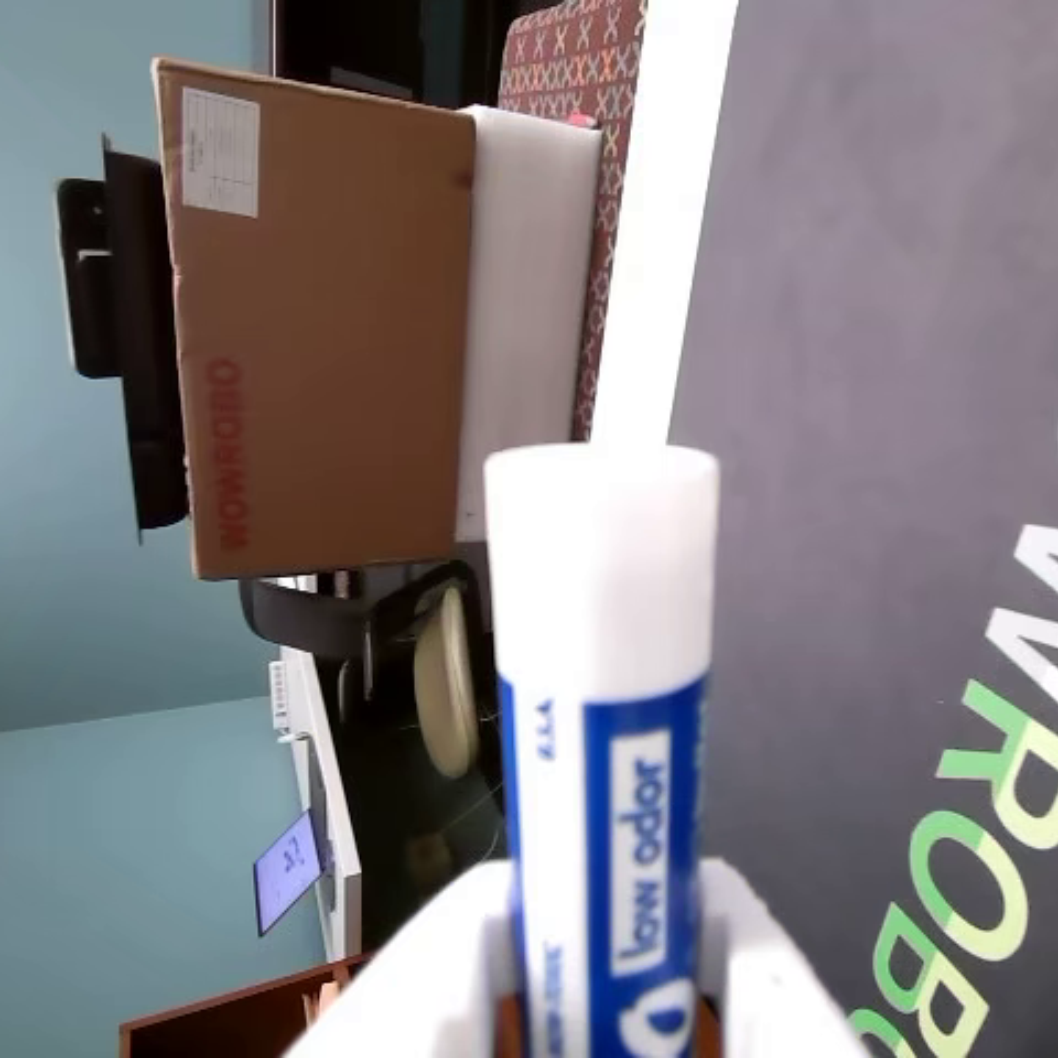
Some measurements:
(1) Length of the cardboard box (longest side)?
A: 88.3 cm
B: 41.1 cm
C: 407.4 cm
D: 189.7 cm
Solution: B
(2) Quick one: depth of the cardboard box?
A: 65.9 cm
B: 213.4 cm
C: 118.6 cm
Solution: A
